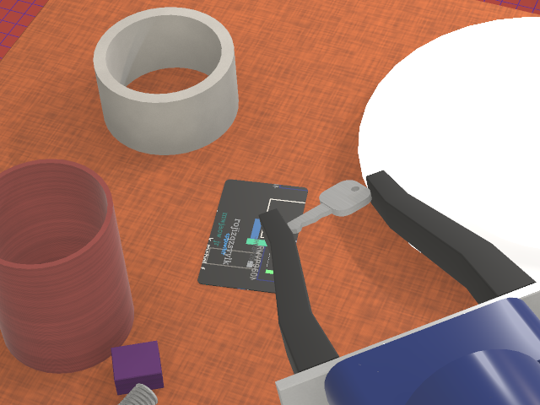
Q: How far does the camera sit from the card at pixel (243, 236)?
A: Approx. 84.6 cm
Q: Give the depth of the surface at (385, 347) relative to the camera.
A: Approx. 52.1 cm
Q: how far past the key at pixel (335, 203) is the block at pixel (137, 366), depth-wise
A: Approx. 13.9 cm
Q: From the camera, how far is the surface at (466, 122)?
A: Approx. 89.8 cm
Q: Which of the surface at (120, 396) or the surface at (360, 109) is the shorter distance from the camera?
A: The surface at (120, 396)
